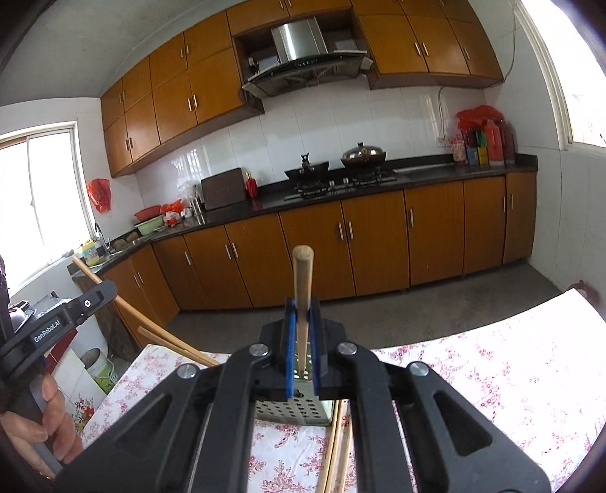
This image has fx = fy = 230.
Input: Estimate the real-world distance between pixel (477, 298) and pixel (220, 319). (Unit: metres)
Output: 1.883 metres
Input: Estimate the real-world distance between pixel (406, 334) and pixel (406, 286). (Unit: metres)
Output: 0.400 metres
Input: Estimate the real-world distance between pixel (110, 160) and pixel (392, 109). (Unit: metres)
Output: 2.630 metres
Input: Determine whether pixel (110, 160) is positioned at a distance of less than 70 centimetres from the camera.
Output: no
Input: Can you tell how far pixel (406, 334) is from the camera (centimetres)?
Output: 113.9 centimetres
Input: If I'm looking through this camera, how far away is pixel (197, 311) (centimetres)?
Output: 187.6 centimetres
